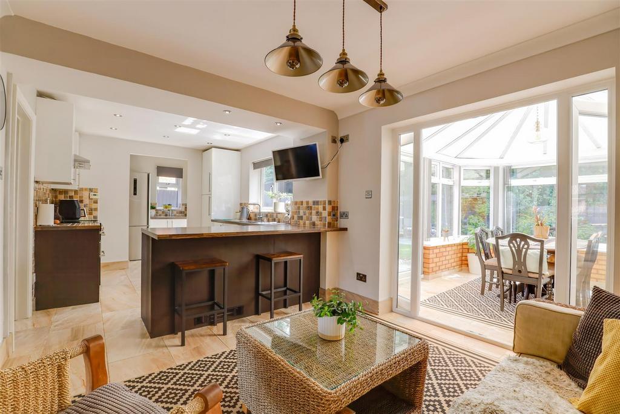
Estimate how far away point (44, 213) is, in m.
3.518
